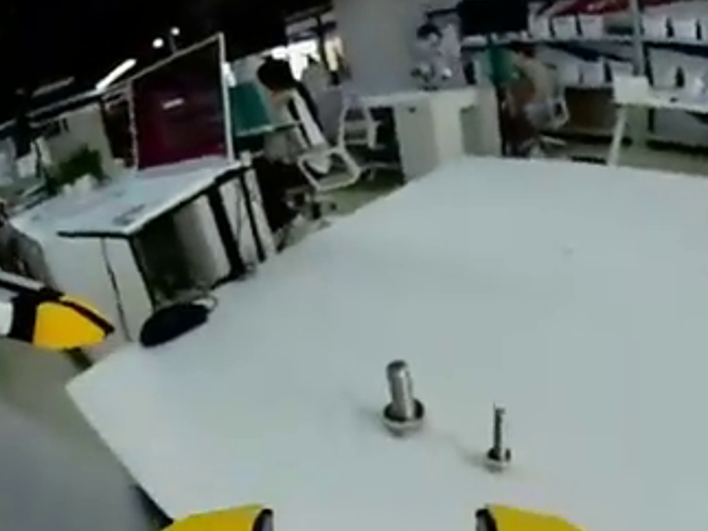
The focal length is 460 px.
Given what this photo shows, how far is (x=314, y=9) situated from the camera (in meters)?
6.002

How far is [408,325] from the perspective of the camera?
54.9 centimetres

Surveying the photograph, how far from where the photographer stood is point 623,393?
1.200ft

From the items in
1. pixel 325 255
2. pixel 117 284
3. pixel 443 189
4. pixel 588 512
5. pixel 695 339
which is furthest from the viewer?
pixel 117 284

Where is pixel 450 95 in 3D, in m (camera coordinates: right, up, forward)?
(0.790, 1.419, 3.620)

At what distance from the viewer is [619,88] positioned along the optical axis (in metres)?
2.392

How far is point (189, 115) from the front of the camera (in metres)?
0.831

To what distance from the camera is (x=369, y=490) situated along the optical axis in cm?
33.5

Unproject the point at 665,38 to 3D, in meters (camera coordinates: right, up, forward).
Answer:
(3.272, 2.511, 3.696)

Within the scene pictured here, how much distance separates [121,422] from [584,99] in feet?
17.510

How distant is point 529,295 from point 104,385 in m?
0.576

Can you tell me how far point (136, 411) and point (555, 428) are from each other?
17.67 inches

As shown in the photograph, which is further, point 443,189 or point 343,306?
point 443,189

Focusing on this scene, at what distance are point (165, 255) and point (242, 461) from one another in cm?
228.7

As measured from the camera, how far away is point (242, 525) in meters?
0.089

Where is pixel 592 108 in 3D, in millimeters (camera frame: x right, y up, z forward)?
(2625, 1792, 4470)

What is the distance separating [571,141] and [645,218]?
4465 mm

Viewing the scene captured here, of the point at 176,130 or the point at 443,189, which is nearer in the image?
the point at 176,130

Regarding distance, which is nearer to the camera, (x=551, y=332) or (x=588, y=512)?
(x=588, y=512)

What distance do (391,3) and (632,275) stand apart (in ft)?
20.026

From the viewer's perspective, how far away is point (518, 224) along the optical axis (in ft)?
2.554

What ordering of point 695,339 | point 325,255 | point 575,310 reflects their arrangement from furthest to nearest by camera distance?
point 325,255 → point 575,310 → point 695,339

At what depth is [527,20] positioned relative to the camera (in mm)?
3349
